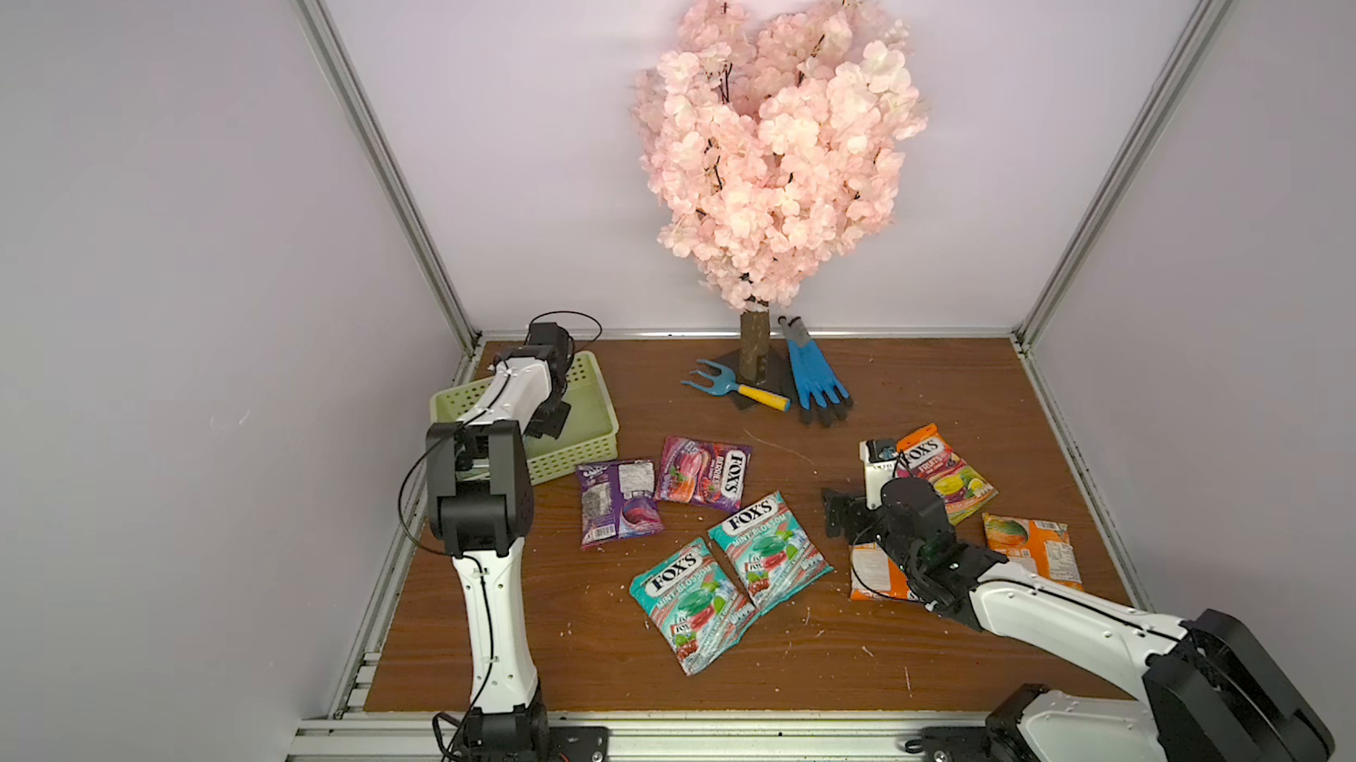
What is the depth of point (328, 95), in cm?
85.5
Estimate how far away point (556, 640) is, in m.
0.850
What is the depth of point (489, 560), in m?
0.614
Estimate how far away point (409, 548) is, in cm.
96.2
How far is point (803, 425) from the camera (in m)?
1.090
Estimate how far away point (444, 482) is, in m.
0.602
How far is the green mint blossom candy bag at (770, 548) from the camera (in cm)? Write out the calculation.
Physical size ≈ 14.5 cm
Edges: (747, 507), (794, 590)
Apparent size = √((794 - 747)² + (590 - 507)²) = 95 px
Focal length ≈ 590 px
Depth = focal length × physical size / apparent size = 590 × 14.5 / 95 = 90.1 cm
